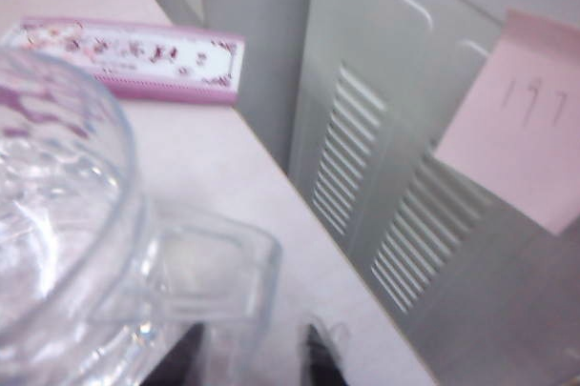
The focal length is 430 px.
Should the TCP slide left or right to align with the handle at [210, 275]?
left

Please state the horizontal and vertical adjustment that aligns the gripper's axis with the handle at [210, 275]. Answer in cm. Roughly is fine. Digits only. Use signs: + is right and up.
[-2, -4]

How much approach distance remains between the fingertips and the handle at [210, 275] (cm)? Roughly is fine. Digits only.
6

